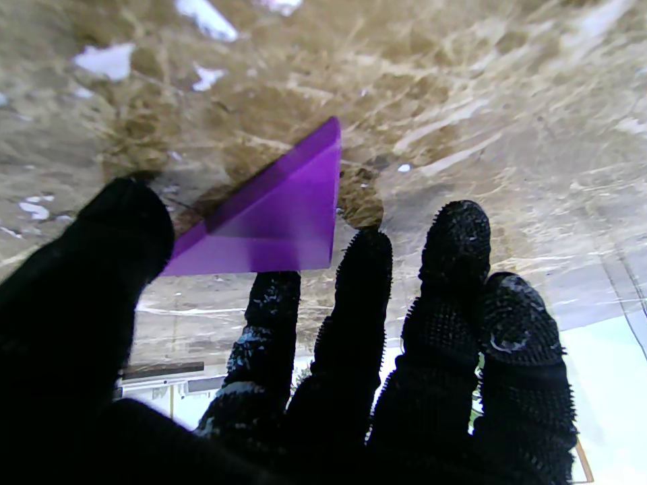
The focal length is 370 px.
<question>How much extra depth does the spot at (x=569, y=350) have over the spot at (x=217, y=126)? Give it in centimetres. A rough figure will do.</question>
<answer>approximately 43 cm</answer>
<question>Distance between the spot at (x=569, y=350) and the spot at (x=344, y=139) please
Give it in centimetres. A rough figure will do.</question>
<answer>approximately 56 cm</answer>
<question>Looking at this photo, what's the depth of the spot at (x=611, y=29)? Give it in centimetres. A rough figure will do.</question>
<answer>approximately 8 cm</answer>
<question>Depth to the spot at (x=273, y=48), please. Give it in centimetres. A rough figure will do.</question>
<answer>approximately 7 cm</answer>
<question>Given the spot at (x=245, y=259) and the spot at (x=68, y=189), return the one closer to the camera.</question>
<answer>the spot at (x=68, y=189)</answer>
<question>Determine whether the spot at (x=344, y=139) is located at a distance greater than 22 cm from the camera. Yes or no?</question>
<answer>no</answer>
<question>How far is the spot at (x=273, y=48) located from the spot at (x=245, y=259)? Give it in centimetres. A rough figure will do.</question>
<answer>approximately 8 cm</answer>
